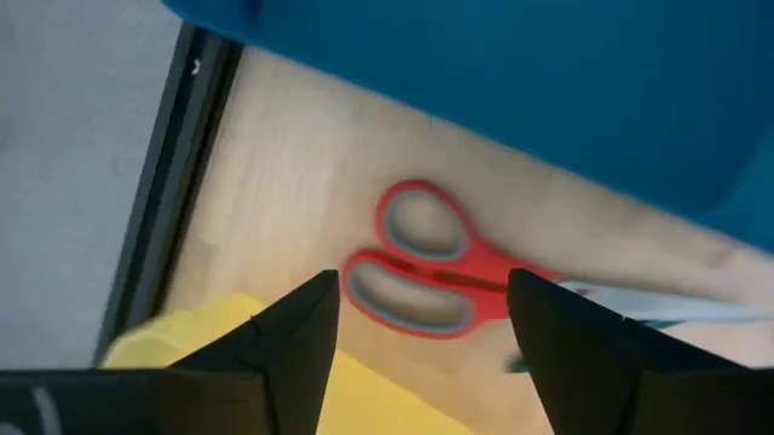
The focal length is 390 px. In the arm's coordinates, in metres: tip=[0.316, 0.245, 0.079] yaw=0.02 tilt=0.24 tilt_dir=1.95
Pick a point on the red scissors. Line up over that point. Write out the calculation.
Red scissors: pixel (431, 261)
Going straight down, the gripper lands at: (426, 239)
Offset right in the image ≈ 0.002 m
Offset up in the image ≈ -0.010 m
Image right, in the arm's axes = (cos(yaw), sin(yaw)) = (cos(0.02), sin(0.02)) = (1.000, 0.020)
Image up, in the arm's axes = (-sin(yaw), cos(yaw)) = (-0.020, 1.000)
Move = offset right × image right + offset up × image up = 0.002 × (1.000, 0.020) + (-0.010) × (-0.020, 1.000) = (0.002, -0.010) m
New position = tip + move = (0.316, 0.245) + (0.002, -0.010) = (0.318, 0.235) m
Distance to move = √(0.002² + (-0.010)²) = 0.010 m
Lined up already (within 0.02 m)? 0.010 < 0.02, so yes
